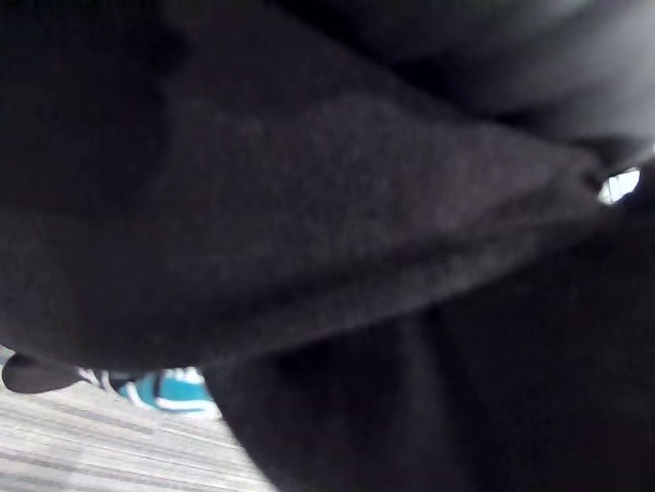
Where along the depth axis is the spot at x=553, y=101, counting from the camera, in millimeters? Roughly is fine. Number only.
55
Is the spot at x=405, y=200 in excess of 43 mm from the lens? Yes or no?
Yes.
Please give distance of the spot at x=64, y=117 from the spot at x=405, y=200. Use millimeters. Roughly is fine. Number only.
68
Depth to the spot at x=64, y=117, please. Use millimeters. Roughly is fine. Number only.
59
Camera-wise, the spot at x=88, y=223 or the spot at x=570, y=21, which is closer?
spot at x=570, y=21
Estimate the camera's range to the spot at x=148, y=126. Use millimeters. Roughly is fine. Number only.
61
